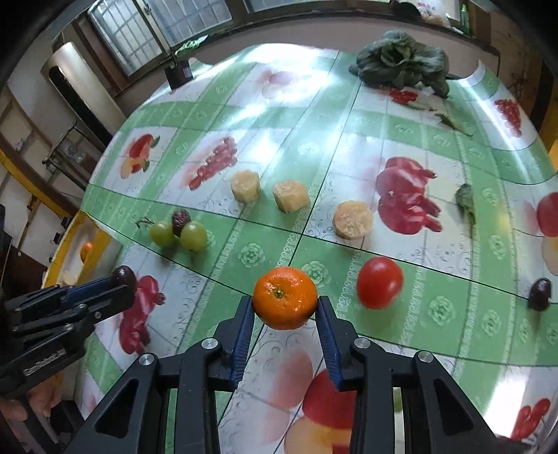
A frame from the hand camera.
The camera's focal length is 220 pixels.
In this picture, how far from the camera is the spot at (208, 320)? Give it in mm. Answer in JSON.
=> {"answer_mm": 158}
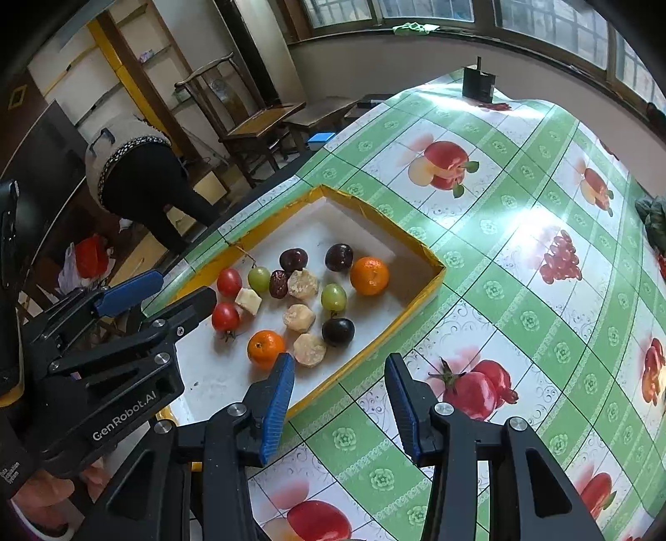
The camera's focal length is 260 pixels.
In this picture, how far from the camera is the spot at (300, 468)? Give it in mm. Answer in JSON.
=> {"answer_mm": 189}
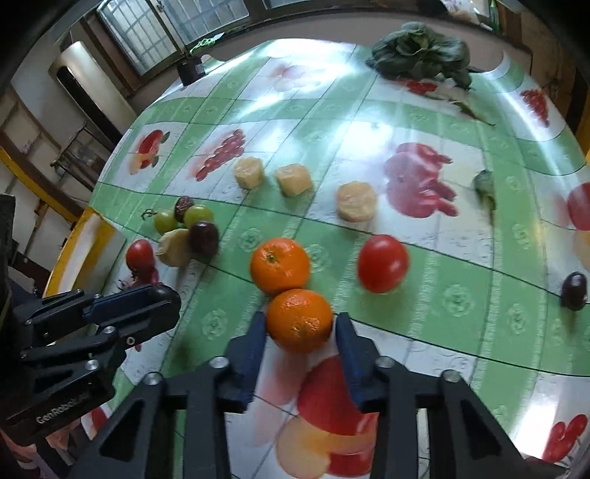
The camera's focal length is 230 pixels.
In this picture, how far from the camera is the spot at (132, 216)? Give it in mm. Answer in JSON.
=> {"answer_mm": 257}
